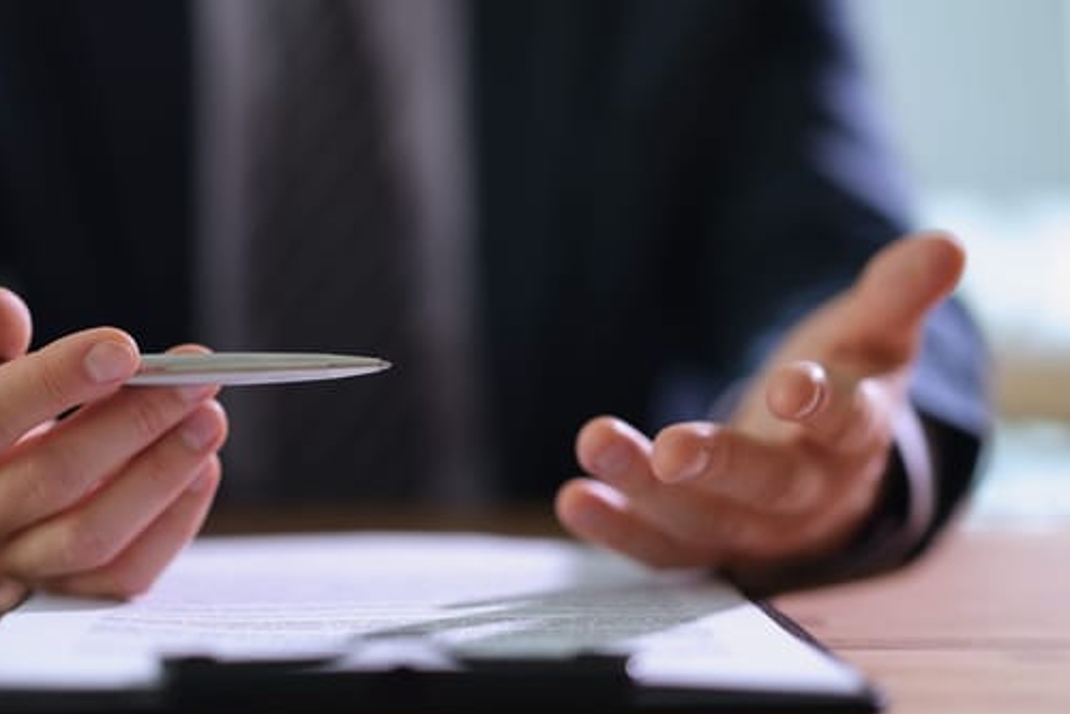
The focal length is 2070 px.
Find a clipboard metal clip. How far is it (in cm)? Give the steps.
Location: (399, 685)
Opposite edges: (168, 685), (631, 685)
Size in pixels = 631 − 168 = 463 px
Real size ≈ 10.6 cm
Distance = focal length × real size ÷ size in pixels = 2070 × 10.6 ÷ 463 = 47.4 cm
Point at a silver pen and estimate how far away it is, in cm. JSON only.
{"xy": [213, 369], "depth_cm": 53.0}
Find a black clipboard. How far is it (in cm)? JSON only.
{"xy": [423, 650], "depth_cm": 50.2}
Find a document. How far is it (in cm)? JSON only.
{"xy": [399, 622], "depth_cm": 54.1}
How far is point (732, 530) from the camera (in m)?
0.627
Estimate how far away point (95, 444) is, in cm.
56.6
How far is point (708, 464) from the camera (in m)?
0.581
